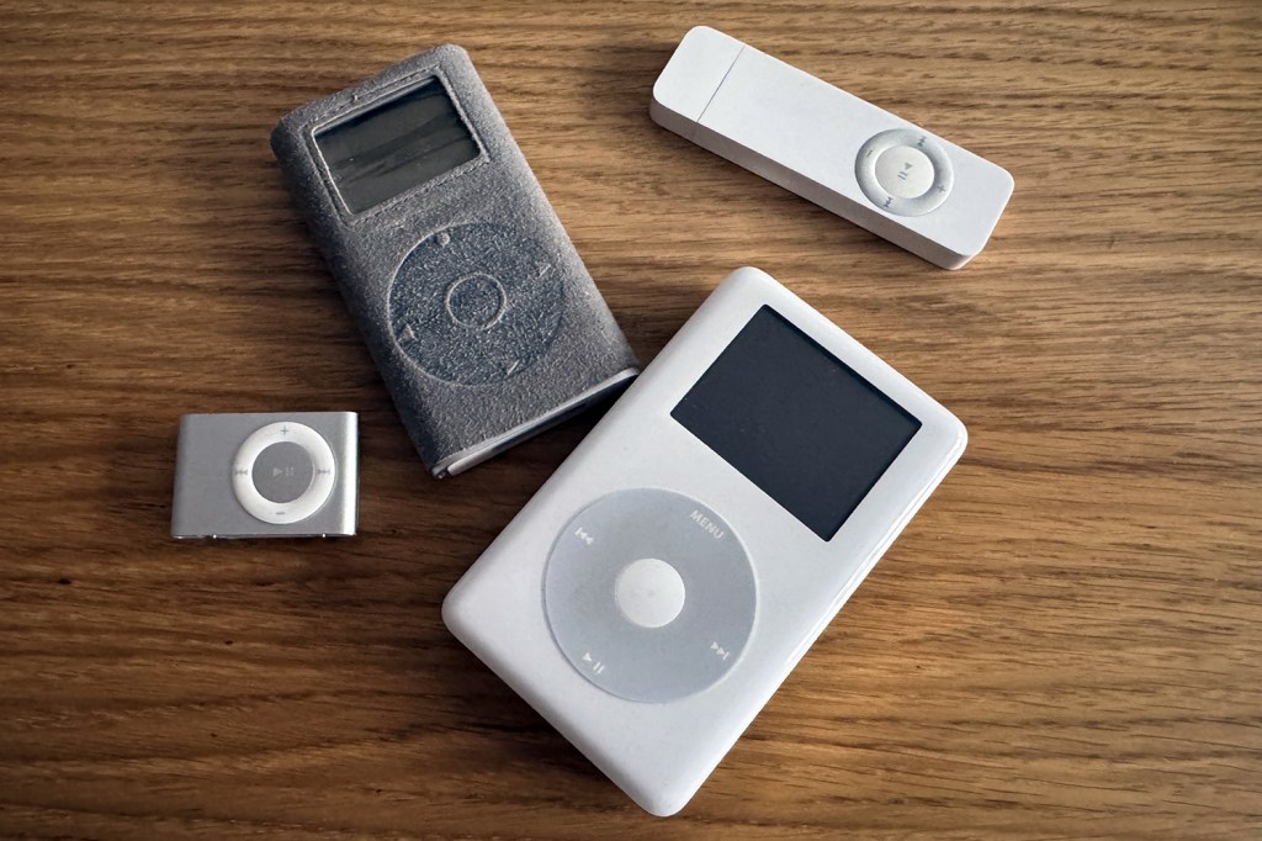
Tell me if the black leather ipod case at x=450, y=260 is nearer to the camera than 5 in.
No

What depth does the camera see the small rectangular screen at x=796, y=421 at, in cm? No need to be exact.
28 cm

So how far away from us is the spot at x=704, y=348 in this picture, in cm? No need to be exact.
29 cm

